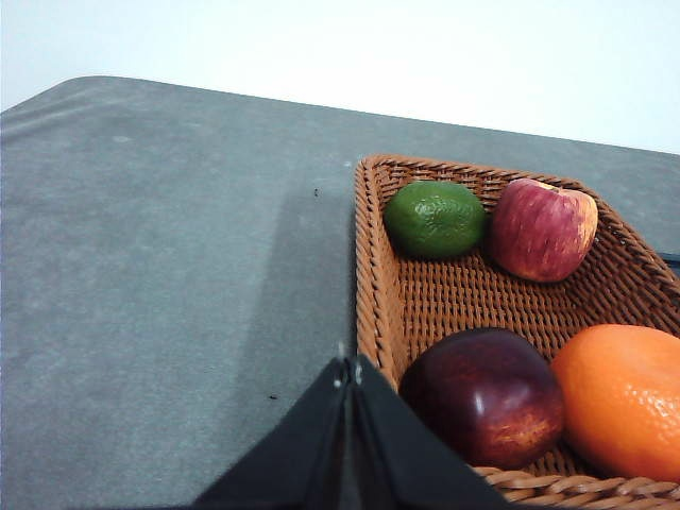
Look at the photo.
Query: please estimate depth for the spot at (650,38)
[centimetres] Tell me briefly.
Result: The depth of the spot at (650,38) is 65.1 cm.
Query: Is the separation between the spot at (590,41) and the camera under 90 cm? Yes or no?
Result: yes
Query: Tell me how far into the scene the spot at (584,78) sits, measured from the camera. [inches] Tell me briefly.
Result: The spot at (584,78) is at a depth of 26.8 in.
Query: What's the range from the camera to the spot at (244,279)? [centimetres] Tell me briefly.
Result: The range from the camera to the spot at (244,279) is 33.7 cm.
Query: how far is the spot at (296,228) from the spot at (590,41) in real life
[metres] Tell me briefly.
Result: From the spot at (590,41) to the spot at (296,228) it is 0.517 m.
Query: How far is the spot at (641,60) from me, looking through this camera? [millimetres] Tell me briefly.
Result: Looking through the camera, the spot at (641,60) is about 666 mm away.
